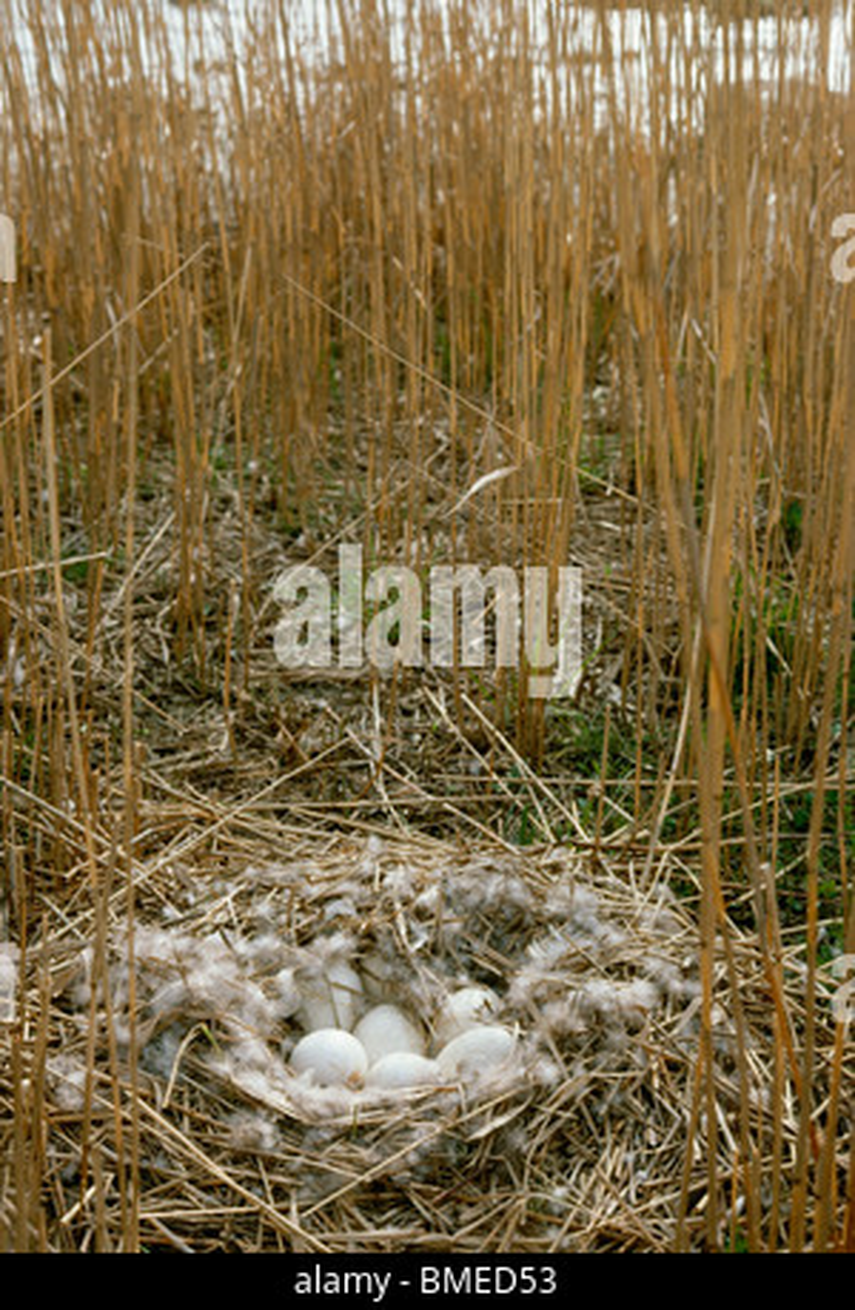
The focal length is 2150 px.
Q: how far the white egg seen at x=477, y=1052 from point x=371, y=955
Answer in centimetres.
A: roughly 21.4cm
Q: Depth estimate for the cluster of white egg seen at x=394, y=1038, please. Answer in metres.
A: roughly 2.250m
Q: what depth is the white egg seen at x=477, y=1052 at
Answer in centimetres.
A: roughly 216.8cm
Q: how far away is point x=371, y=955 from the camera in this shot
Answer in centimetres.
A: roughly 233.5cm
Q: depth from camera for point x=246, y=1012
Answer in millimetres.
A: roughly 2245mm
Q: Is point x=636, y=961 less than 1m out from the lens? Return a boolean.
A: false
